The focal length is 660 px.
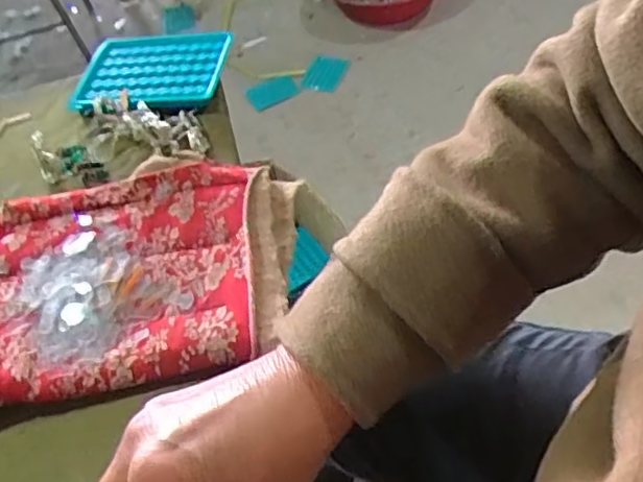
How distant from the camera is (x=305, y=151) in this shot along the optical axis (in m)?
1.55

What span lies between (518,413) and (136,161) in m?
0.35

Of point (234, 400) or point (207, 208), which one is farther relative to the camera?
point (207, 208)

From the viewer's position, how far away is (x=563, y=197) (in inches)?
11.67

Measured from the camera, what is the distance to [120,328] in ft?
1.36

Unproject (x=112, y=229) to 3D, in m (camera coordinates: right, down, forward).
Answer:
(-0.144, -0.008, 0.457)

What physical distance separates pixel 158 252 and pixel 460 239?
0.23m

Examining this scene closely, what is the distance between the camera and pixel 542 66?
0.33 metres

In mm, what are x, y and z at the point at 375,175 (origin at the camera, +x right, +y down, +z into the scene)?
(106, -129, 1314)

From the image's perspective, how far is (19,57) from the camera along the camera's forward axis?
73.56 inches

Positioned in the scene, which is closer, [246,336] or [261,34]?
[246,336]

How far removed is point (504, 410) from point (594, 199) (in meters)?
0.18

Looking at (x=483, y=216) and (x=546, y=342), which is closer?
(x=483, y=216)

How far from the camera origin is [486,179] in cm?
30.2

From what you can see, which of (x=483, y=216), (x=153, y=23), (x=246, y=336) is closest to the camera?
(x=483, y=216)

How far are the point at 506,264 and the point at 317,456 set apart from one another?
11.6 centimetres

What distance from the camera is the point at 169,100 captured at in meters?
0.55

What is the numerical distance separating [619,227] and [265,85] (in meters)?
1.44

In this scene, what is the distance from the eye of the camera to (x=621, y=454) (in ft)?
0.73

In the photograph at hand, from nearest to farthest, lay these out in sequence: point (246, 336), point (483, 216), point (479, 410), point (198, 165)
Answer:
1. point (483, 216)
2. point (246, 336)
3. point (479, 410)
4. point (198, 165)

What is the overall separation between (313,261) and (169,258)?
1.973ft

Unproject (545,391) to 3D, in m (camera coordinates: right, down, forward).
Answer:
(0.144, 0.097, 0.428)

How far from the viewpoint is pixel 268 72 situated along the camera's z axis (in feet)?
5.88
